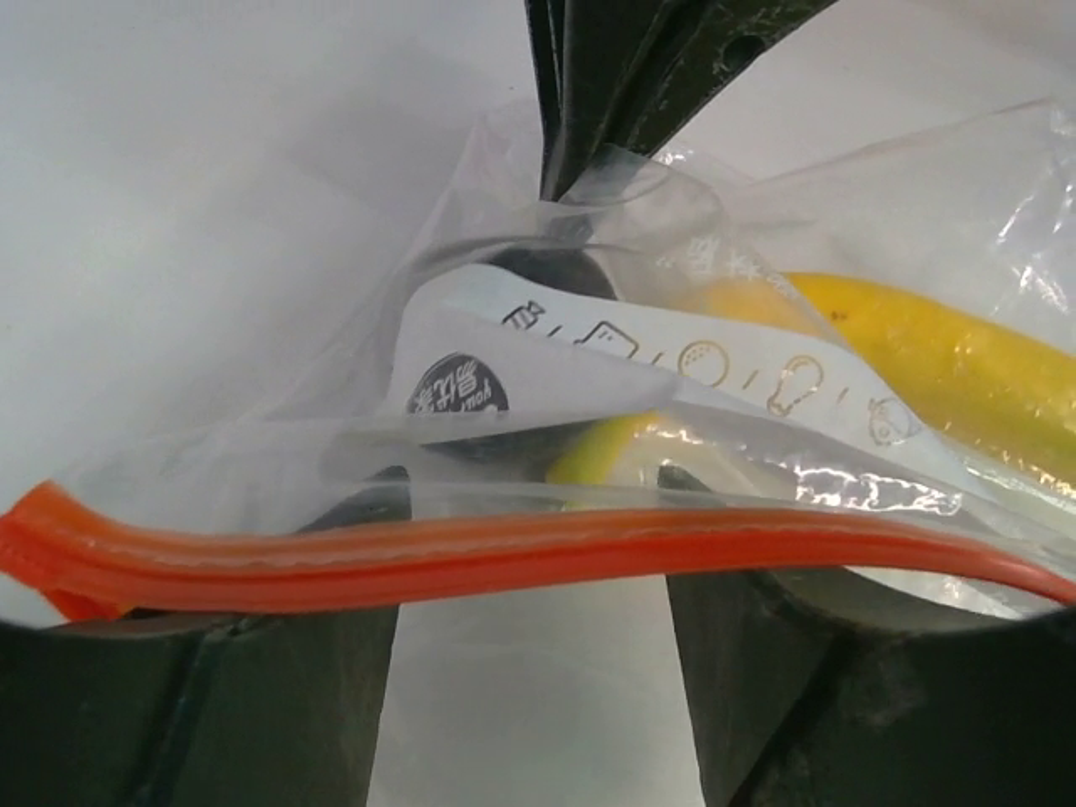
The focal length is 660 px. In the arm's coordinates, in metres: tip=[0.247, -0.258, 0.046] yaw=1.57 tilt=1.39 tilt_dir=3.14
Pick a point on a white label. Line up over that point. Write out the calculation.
White label: at (639, 355)
Spot straight below the gripper: (533, 486)
Error right in the image ≈ 0.017 m
Error up in the image ≈ 0.007 m
Image right, in the arm's axes = (cos(yaw), sin(yaw)) = (cos(1.57), sin(1.57)) = (0.001, 1.000)
Image up, in the arm's axes = (-sin(yaw), cos(yaw)) = (-1.000, 0.001)
Move = error right × image right + error up × image up = 0.017 × (0.001, 1.000) + 0.007 × (-1.000, 0.001) = (-0.007, 0.017) m
Target = tip + move = (0.247, -0.258) + (-0.007, 0.017) = (0.240, -0.241) m
Distance to move = √((-0.007)² + 0.017²) = 0.018 m
Already lined up (within 0.02 m)? 0.018 < 0.02, so yes
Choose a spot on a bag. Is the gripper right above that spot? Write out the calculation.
Bag: at (944, 362)
Spot straight below the gripper: (533, 486)
Error right in the image ≈ 0.103 m
Error up in the image ≈ 0.031 m
Image right, in the arm's axes = (cos(yaw), sin(yaw)) = (cos(1.57), sin(1.57)) = (0.001, 1.000)
Image up, in the arm's axes = (-sin(yaw), cos(yaw)) = (-1.000, 0.001)
Move = error right × image right + error up × image up = 0.103 × (0.001, 1.000) + 0.031 × (-1.000, 0.001) = (-0.031, 0.103) m
Target = tip + move = (0.247, -0.258) + (-0.031, 0.103) = (0.216, -0.155) m
Distance to move = √((-0.031)² + 0.103²) = 0.108 m
Lined up (within 0.02 m)? 0.108 ≥ 0.02, so no
